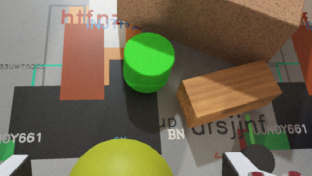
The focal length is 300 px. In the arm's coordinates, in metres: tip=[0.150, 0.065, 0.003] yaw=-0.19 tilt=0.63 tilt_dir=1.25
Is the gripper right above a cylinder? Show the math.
Cylinder: pixel (148, 62)
Spot straight below the gripper: (127, 174)
Gap right in the picture ≈ 0.015 m
Gap up in the picture ≈ 0.085 m
Picture right, in the arm's axes = (cos(yaw), sin(yaw)) = (cos(-0.19), sin(-0.19)) = (0.982, -0.189)
Picture up, in the arm's axes = (-sin(yaw), cos(yaw)) = (0.189, 0.982)
Move = gap right × picture right + gap up × picture up = 0.015 × (0.982, -0.189) + 0.085 × (0.189, 0.982) = (0.031, 0.081) m
Target = tip + move = (0.150, 0.065) + (0.031, 0.081) = (0.181, 0.146) m
Distance to move = √(0.031² + 0.081²) = 0.087 m
Lined up (within 0.02 m)? 0.087 ≥ 0.02, so no
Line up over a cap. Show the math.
Cap: pixel (260, 157)
Spot straight below the gripper: (127, 174)
Gap right in the picture ≈ 0.089 m
Gap up in the picture ≈ 0.017 m
Picture right, in the arm's axes = (cos(yaw), sin(yaw)) = (cos(-0.19), sin(-0.19)) = (0.982, -0.189)
Picture up, in the arm's axes = (-sin(yaw), cos(yaw)) = (0.189, 0.982)
Move = gap right × picture right + gap up × picture up = 0.089 × (0.982, -0.189) + 0.017 × (0.189, 0.982) = (0.091, 0.000) m
Target = tip + move = (0.150, 0.065) + (0.091, 0.000) = (0.241, 0.065) m
Distance to move = √(0.091² + 0.000²) = 0.091 m
Already lined up (within 0.02 m)? 0.091 ≥ 0.02, so no
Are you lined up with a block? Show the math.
Block: pixel (227, 92)
Spot straight below the gripper: (127, 174)
Gap right in the picture ≈ 0.074 m
Gap up in the picture ≈ 0.065 m
Picture right, in the arm's axes = (cos(yaw), sin(yaw)) = (cos(-0.19), sin(-0.19)) = (0.982, -0.189)
Picture up, in the arm's axes = (-sin(yaw), cos(yaw)) = (0.189, 0.982)
Move = gap right × picture right + gap up × picture up = 0.074 × (0.982, -0.189) + 0.065 × (0.189, 0.982) = (0.085, 0.050) m
Target = tip + move = (0.150, 0.065) + (0.085, 0.050) = (0.235, 0.115) m
Distance to move = √(0.085² + 0.050²) = 0.099 m
Lined up (within 0.02 m)? 0.099 ≥ 0.02, so no
